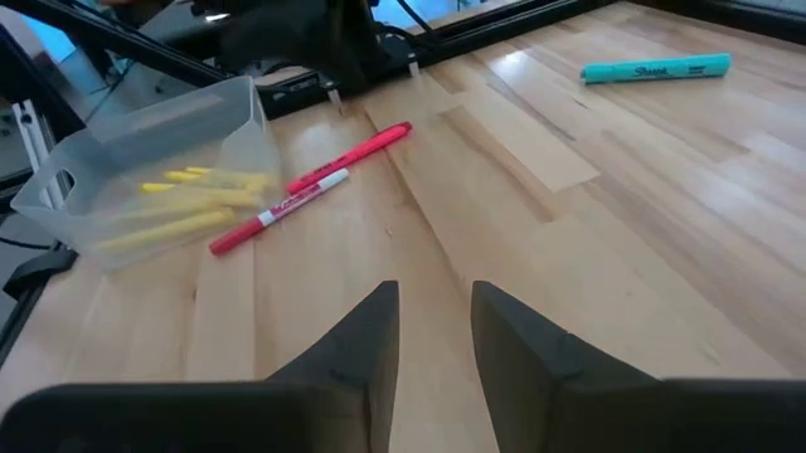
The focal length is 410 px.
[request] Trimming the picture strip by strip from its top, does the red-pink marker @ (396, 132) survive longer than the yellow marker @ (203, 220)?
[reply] No.
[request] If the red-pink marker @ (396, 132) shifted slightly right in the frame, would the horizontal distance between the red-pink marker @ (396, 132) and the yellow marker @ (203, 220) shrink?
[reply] No.
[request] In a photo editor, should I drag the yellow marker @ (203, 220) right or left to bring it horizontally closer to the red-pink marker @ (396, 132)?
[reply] Right.
